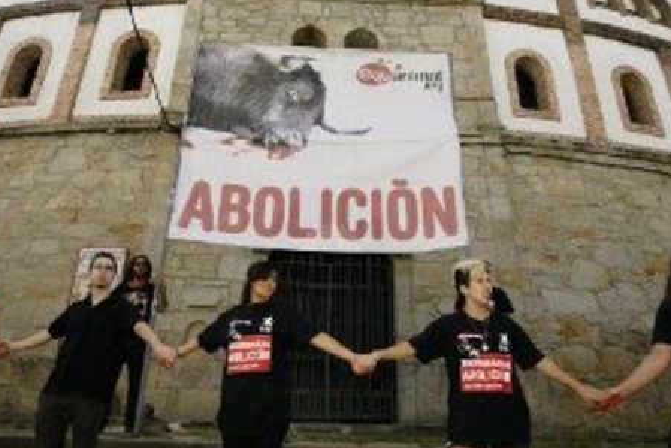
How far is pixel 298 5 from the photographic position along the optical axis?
1203cm

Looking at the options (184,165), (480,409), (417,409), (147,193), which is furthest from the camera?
(147,193)

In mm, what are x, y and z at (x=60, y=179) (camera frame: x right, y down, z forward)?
(-4887, -783, 11036)

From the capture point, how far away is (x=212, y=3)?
39.5 feet

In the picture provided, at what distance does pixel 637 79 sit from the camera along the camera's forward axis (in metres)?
13.3

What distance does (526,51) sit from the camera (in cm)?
1277

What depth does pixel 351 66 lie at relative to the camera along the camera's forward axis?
758 cm

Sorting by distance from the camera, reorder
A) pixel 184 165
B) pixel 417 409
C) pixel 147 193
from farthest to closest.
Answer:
1. pixel 147 193
2. pixel 417 409
3. pixel 184 165

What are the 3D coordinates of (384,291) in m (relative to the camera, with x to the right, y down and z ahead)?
(0.77, 1.07, 9.90)

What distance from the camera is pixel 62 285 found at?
10.1m

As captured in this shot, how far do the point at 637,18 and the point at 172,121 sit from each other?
1072 centimetres

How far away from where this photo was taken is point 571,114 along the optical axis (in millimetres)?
12237

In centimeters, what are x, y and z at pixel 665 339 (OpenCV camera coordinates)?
(170, 60, 327)

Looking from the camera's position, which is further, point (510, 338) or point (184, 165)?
point (184, 165)

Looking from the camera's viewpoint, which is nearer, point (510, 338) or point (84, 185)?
point (510, 338)

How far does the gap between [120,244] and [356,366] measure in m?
7.47

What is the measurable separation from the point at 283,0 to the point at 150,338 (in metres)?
9.51

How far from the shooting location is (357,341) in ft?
31.7

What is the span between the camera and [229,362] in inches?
142

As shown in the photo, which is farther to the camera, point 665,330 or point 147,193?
point 147,193

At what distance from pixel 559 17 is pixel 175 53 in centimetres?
807

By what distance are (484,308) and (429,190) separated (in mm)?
2828

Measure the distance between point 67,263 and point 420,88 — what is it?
6.50 metres
